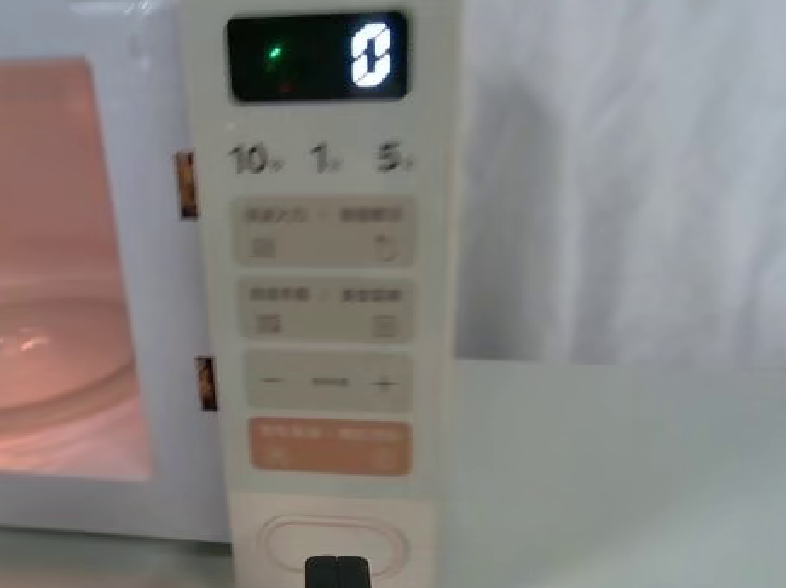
Q1. how long the orange key seen at column 333, row 445 in real life
A1. 5.8 centimeters

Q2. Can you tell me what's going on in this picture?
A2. It's a slightly blurry close-up of a white microwave's control panel on a pale surface, with its glowing interior to the left and a whitish curtain-like backdrop behind.

Q3. What depth does the camera see the orange key seen at column 333, row 445 at?
A3. 24.4 centimeters

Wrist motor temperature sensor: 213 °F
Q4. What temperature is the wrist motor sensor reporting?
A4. 213 °F

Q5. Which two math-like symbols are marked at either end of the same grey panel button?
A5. Minus and plus signs

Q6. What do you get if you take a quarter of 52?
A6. A quarter of 52 is 13.

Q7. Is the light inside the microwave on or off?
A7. The inside of the microwave is lit up with a warm glow.

